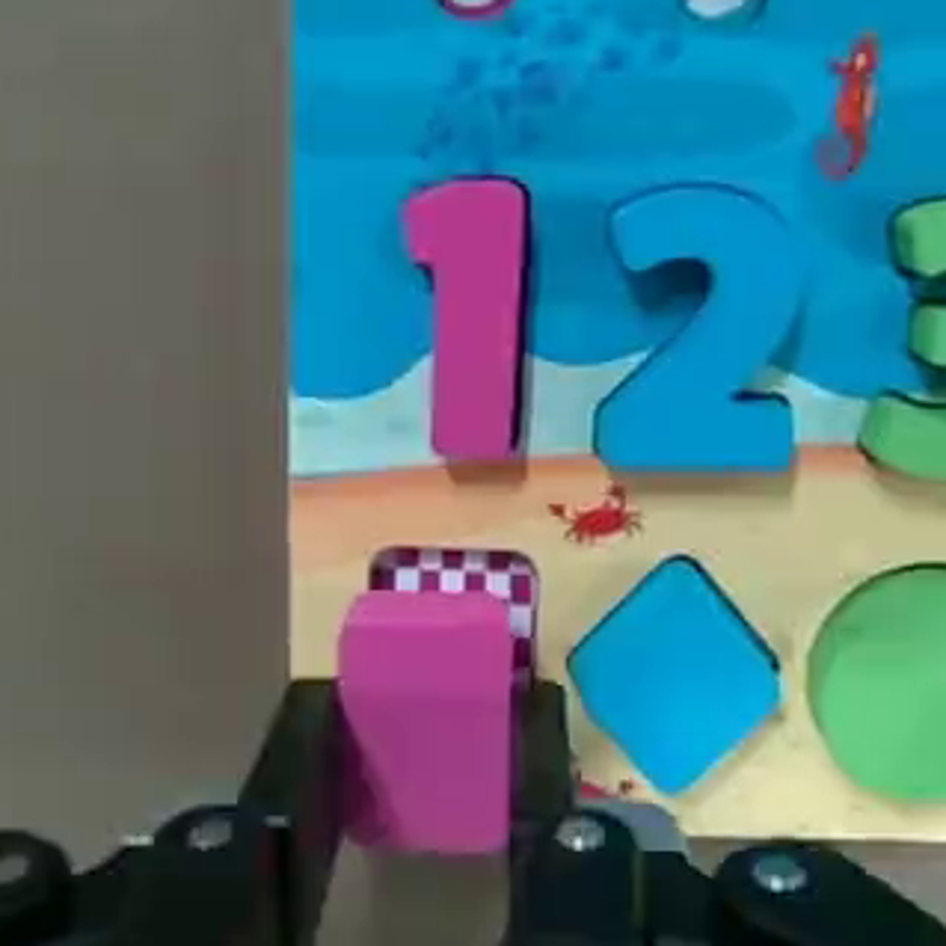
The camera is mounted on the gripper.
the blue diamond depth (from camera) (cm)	16
